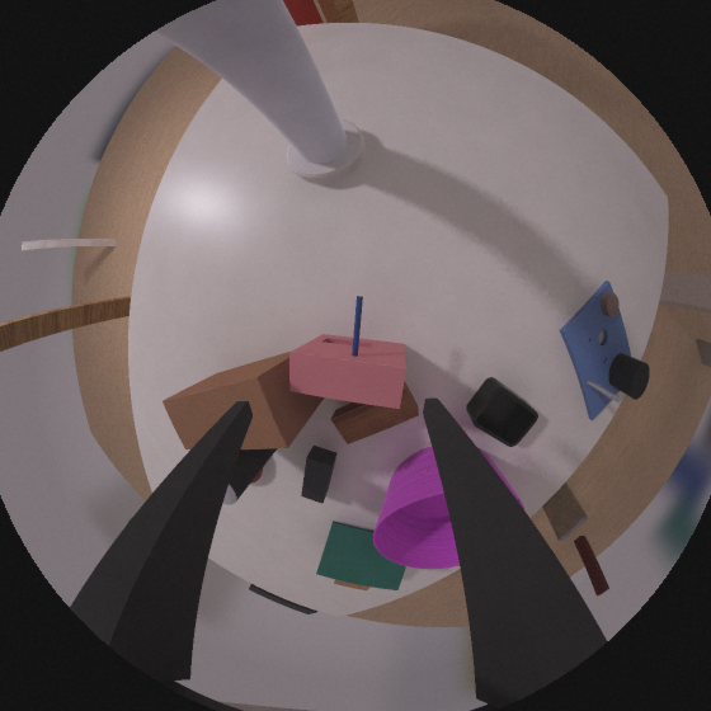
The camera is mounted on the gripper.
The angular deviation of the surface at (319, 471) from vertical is 90°.
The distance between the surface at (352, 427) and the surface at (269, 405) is 11.3 cm.
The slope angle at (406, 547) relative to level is 83°.
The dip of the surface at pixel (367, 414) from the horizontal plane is 0°.
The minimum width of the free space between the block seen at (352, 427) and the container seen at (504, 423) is 5.9 cm.
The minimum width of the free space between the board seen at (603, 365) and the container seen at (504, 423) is 8.3 cm.
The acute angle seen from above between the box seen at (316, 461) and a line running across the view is 77°.
